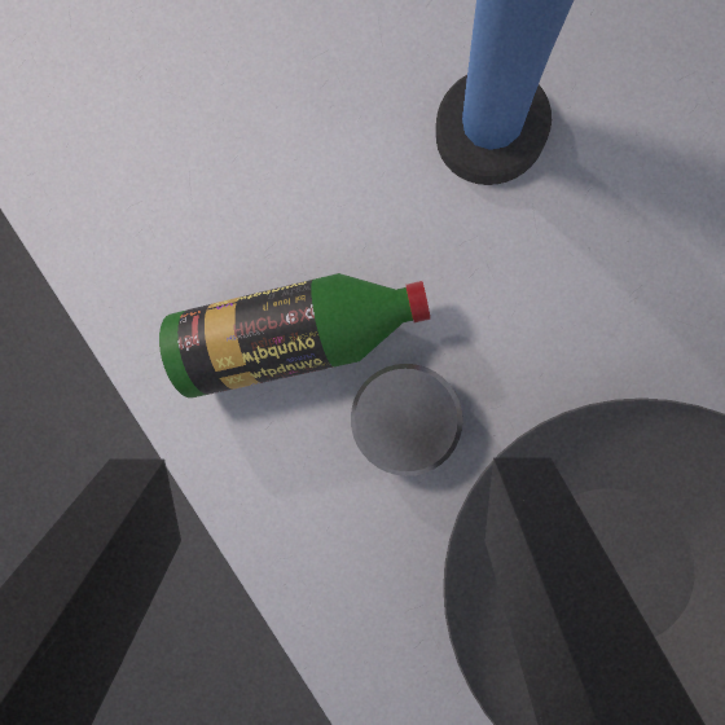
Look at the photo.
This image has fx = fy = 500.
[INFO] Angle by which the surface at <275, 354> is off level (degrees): 34
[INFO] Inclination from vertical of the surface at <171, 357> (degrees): 80
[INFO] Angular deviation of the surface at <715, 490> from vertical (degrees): 55
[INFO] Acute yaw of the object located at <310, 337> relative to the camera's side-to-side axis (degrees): 12
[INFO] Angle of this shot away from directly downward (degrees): 9
